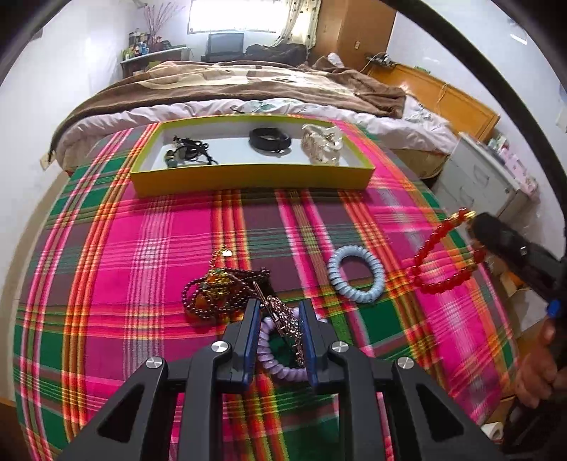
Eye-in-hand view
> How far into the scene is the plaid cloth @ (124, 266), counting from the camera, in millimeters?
151 millimeters from the camera.
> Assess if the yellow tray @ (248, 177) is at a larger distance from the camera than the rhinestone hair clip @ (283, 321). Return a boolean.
True
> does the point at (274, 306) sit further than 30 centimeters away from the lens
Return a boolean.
False
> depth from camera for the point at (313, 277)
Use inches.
The depth is 6.9 inches.
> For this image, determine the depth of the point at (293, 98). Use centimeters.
Maybe 66.6 centimeters.
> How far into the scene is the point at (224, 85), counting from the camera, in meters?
The point at (224, 85) sits about 0.710 meters away.
